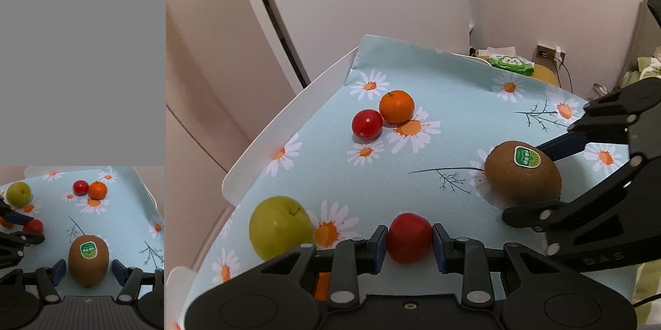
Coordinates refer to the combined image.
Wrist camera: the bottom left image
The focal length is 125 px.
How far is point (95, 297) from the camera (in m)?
0.058
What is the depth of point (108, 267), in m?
0.163
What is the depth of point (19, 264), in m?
0.166
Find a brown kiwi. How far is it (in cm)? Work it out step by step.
Pixel: (89, 259)
Endpoints: (68, 260), (108, 261)
Apparent size = √((108 - 68)² + (261 - 260)²) = 40 px
Actual size ≈ 4.1 cm
Distance = focal length × actual size / apparent size = 125 × 4.1 / 40 = 12.8 cm
